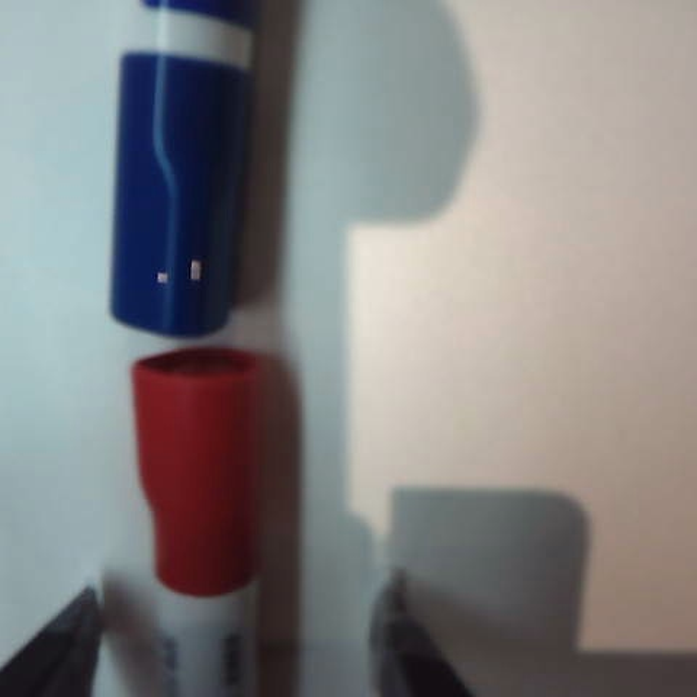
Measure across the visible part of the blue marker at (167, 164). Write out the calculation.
Physical size: about 1.4 cm
Edges: (118, 162), (241, 169)
Size in the image = sqrt((241 - 118)^2 + (169 - 162)^2) = 123 px
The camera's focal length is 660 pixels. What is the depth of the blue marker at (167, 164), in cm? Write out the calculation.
Depth = focal length * physical size / size in the image = 660 * 1.4 / 123 = 7.5 cm
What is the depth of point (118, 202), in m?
0.076
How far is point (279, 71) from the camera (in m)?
0.080
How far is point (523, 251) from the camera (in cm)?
8.5
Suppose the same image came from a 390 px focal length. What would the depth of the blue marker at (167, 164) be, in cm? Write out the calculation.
Depth = focal length * physical size / size in the image = 390 * 1.4 / 123 = 4.4 cm
